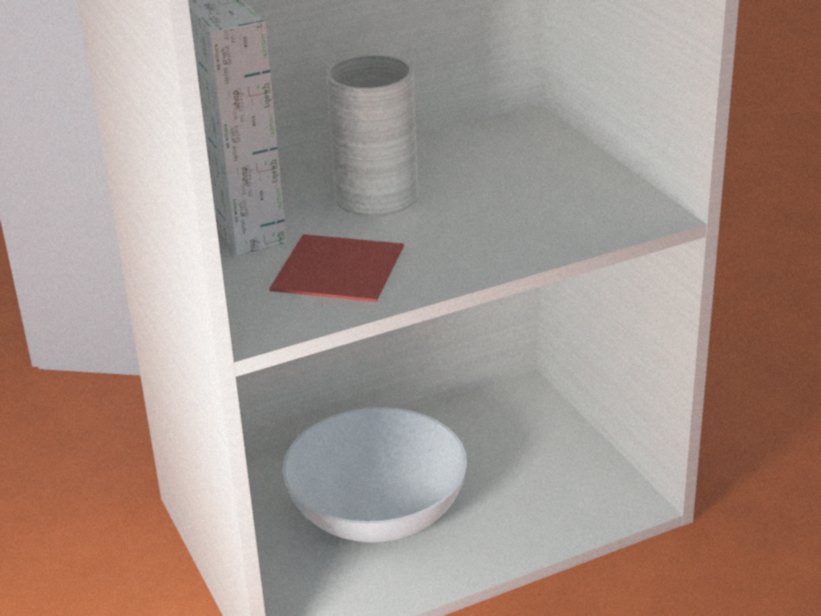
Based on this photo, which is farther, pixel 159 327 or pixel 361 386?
pixel 361 386

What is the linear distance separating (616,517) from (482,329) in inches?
9.44

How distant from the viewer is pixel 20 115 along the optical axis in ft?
4.45

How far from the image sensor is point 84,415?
1.45m

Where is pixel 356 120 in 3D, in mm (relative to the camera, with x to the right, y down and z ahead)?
(-41, -142, 1100)

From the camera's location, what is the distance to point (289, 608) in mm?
1192

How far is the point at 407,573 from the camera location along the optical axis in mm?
1222

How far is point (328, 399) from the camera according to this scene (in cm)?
136.4

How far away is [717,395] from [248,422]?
464 millimetres

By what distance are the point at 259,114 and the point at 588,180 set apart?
11.35 inches

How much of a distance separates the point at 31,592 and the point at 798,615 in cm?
64.1

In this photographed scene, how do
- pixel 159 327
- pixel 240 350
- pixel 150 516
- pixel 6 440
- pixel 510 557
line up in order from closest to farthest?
pixel 240 350, pixel 159 327, pixel 510 557, pixel 150 516, pixel 6 440

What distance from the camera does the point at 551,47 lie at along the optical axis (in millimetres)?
1262

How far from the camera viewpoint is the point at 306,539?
126.3cm

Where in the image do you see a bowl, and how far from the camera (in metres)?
[374,473], 1.326 metres

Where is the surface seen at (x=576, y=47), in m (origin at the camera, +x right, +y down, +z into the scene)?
(0.140, -0.219, 1.223)

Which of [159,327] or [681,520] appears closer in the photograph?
[159,327]

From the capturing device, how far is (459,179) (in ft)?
3.91
